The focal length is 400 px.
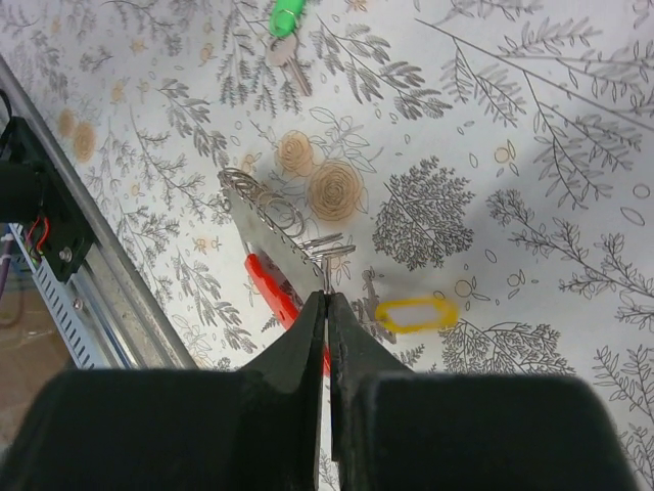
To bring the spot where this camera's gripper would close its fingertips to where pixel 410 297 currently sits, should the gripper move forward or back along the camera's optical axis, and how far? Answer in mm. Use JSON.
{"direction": "forward", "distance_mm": 81}

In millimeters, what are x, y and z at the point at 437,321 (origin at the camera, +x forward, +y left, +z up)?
(223, -60, -40)

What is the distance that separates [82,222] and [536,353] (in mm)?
400

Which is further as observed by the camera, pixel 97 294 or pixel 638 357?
pixel 97 294

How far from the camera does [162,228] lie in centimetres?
33.5

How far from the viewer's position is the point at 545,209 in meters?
0.195

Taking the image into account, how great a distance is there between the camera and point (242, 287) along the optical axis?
29.3 centimetres

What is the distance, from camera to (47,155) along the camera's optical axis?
1.389 feet

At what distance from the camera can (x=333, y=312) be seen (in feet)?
0.397

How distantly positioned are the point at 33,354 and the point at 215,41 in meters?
0.482

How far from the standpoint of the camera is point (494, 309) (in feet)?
0.682

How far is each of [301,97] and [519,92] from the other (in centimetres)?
13.3

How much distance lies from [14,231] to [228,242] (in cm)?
34.3

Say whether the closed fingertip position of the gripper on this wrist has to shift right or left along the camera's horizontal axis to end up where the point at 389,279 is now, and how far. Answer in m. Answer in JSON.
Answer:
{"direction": "right", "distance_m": 0.036}

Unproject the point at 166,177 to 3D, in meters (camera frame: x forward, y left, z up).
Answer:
(0.333, 0.137, 0.061)

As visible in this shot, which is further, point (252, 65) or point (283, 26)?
point (252, 65)

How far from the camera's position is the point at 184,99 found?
1.051 ft

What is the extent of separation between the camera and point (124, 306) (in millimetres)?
365

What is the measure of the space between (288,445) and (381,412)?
0.025 metres

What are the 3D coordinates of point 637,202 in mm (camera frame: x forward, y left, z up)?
(177, -137, 22)

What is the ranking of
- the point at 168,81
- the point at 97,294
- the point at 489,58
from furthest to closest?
the point at 97,294
the point at 168,81
the point at 489,58

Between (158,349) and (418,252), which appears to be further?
(158,349)

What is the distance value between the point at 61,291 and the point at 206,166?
239 millimetres

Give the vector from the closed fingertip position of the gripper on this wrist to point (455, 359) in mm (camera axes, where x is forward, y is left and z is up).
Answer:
(69, -69, -41)

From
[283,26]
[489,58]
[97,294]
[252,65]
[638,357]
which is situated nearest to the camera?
[638,357]

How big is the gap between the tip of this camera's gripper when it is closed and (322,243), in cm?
11.1

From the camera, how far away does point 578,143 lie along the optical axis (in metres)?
0.188
